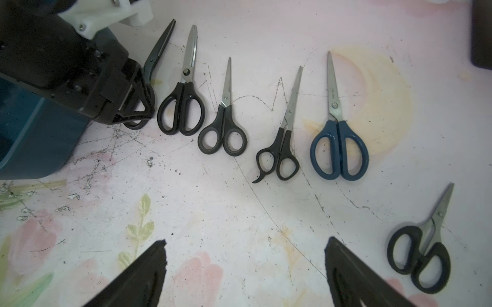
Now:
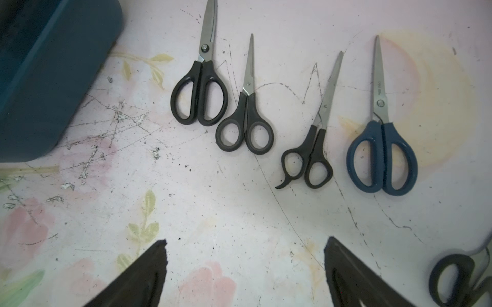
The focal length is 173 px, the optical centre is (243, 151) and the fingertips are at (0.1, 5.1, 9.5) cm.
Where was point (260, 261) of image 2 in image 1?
[242, 247]
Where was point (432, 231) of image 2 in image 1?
[387, 209]
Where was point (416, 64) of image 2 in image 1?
[362, 72]
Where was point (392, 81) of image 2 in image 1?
[344, 87]
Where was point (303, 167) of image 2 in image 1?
[274, 163]
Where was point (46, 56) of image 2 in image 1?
[59, 88]
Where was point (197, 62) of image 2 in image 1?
[180, 83]
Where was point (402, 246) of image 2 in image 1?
[362, 224]
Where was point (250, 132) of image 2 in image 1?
[227, 138]
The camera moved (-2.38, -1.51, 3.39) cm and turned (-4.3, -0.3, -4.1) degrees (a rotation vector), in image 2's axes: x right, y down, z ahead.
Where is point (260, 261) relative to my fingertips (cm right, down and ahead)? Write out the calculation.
In image 1: (242, 247)
Lens distortion: small
With the camera's turn undone = (242, 247) rotated by (4.3, 0.3, 4.1) degrees = (237, 230)
Disparity in y = 230 − 261 = -31 px
Pixels from centre = 230 − 151 = 79 px
Depth = (focal length × move down − pixels from centre × move ahead) ÷ disparity = (173 × (-1.51) − 79 × 3.39) ÷ (-31) = (-261.23 − 267.81) ÷ (-31) = -529.04 ÷ (-31) = 17.1 cm
Right of the camera ≈ 1.7 cm
Down from the camera ≈ 10.2 cm
From the fingertips = (right, down, depth) − fingertips = (1.7, 10.2, 17.1) − (0.1, 5.1, 9.5) = (1.6, 5.1, 7.6) cm
Between the fingers? no
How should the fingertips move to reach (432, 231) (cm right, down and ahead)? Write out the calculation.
In image 1: (387, 209)
Lens distortion: small
With the camera's turn undone = (387, 209) rotated by (4.3, 0.3, 4.1) degrees = (381, 205)
Disparity in x = 381 − 432 = -51 px
Pixels from centre = 381 − 243 = 138 px
Depth = (focal length × move right − pixels from centre × move ahead) ÷ disparity = (173 × (-2.38) − 138 × 3.39) ÷ (-51) = (-411.74 − 467.82) ÷ (-51) = -879.56 ÷ (-51) = 17.2 cm
Right of the camera ≈ 18.9 cm
Down from the camera ≈ 7.6 cm
From the fingertips = (right, down, depth) − fingertips = (18.9, 7.6, 17.2) − (0.1, 5.1, 9.5) = (18.8, 2.5, 7.7) cm
Between the fingers? no
